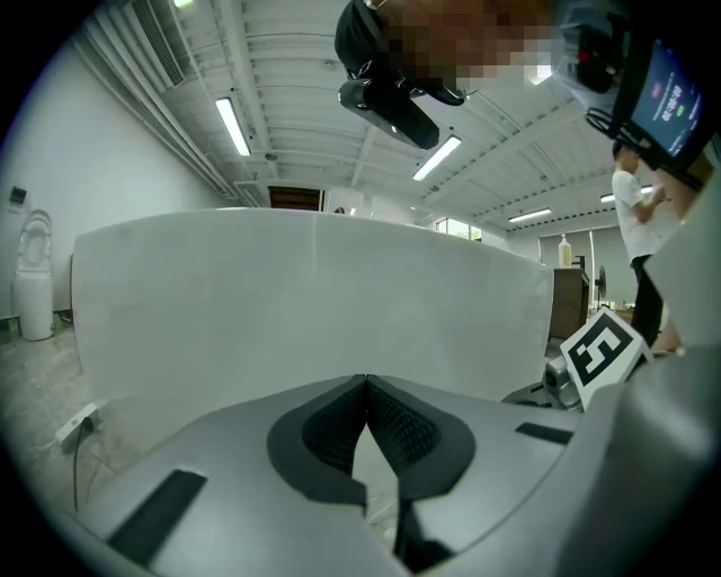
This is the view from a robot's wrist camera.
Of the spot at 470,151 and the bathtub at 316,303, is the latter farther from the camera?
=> No.
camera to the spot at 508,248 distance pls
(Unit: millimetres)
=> 4687 mm.
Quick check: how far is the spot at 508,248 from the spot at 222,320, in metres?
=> 7.024 m.
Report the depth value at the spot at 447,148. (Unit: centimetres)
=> 184.7 cm.
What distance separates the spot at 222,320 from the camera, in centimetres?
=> 19.6 cm.
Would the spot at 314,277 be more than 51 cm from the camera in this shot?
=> No.
